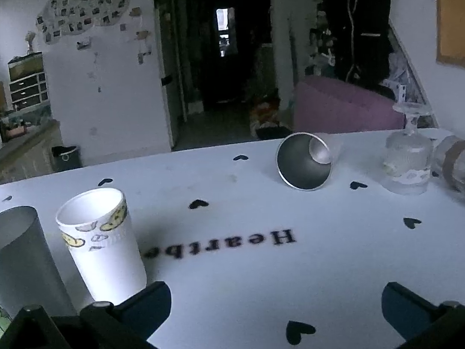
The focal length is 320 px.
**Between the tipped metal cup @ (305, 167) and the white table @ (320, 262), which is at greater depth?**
Farther: the tipped metal cup

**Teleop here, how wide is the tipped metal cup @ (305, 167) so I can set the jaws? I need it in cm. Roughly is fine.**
About 8 cm.

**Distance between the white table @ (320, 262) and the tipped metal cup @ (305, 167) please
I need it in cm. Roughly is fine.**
My estimate is 19 cm.

